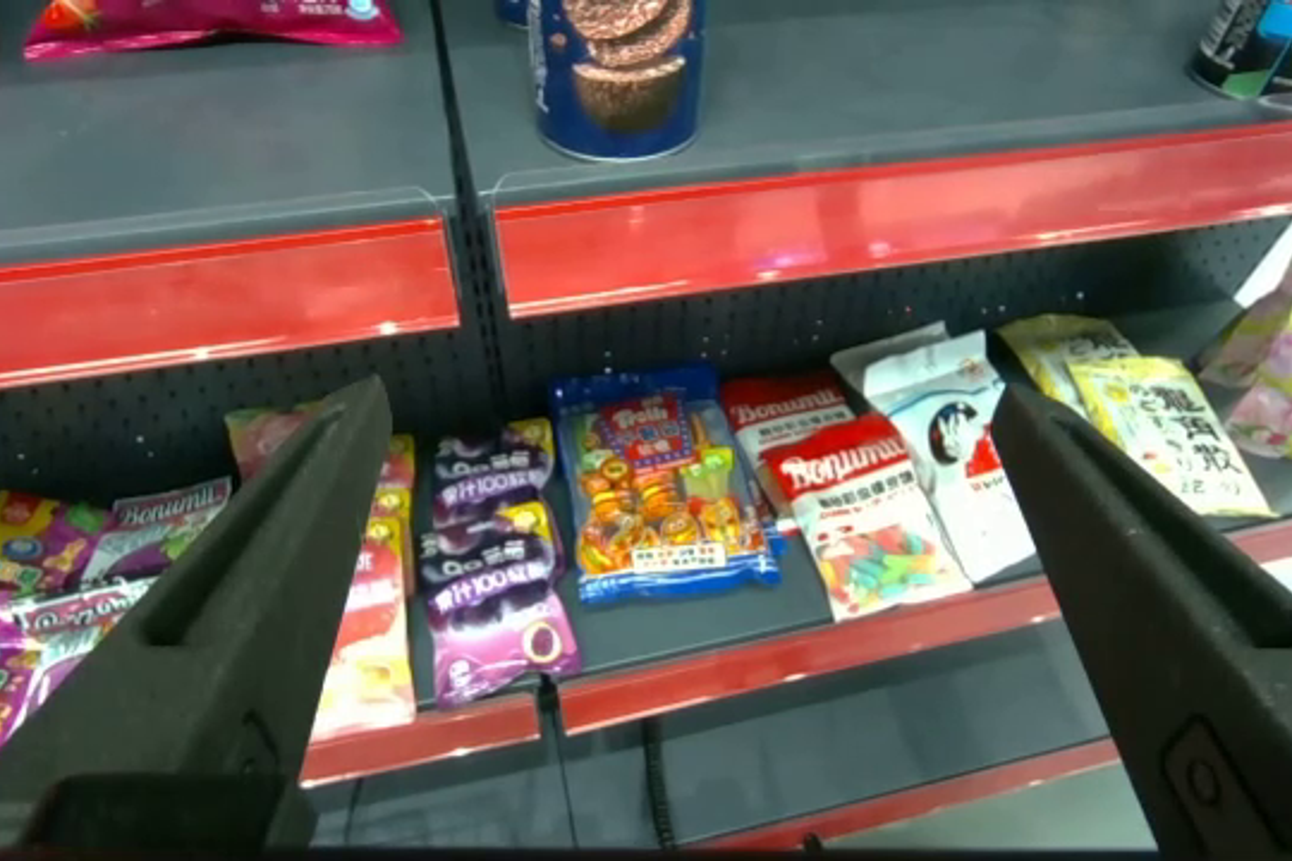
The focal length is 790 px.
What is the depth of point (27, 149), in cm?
31.1
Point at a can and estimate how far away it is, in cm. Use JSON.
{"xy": [616, 46], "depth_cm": 27.2}
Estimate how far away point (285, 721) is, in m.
0.092
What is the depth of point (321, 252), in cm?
27.2
